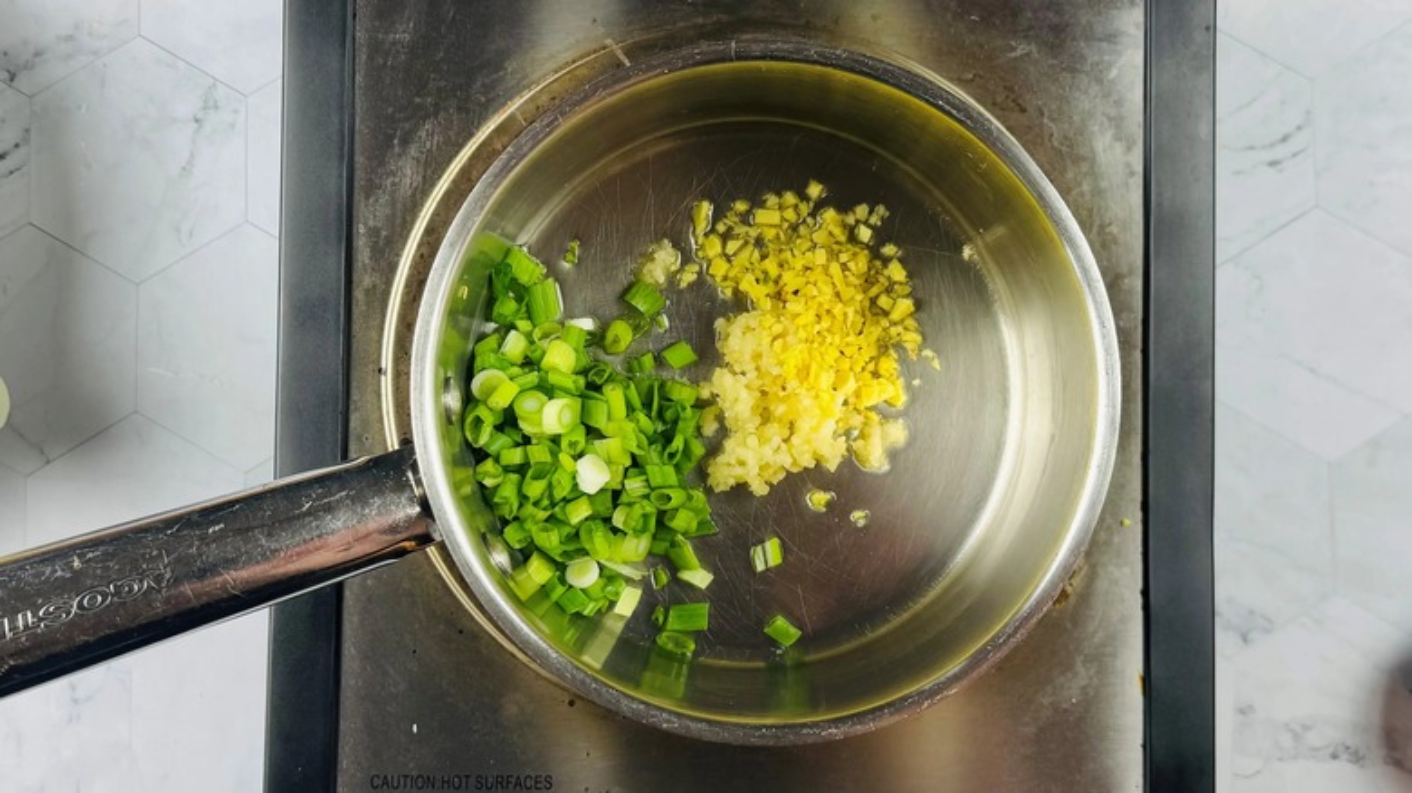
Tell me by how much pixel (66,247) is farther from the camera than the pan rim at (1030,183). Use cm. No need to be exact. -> Relative to the pan rim at (1030,183), pixel (66,247) is further back by 8cm.
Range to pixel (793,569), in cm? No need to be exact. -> In this image, the depth of pixel (793,569) is roughly 40cm.
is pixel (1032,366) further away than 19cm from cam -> yes
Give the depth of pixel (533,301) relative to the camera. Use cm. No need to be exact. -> Pixel (533,301) lies at roughly 39cm from the camera.
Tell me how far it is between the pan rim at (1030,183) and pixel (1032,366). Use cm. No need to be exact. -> The segment joining the pan rim at (1030,183) and pixel (1032,366) has a length of 7cm.
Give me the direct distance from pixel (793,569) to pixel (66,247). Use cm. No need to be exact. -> The real-world distance between pixel (793,569) and pixel (66,247) is approximately 28cm.
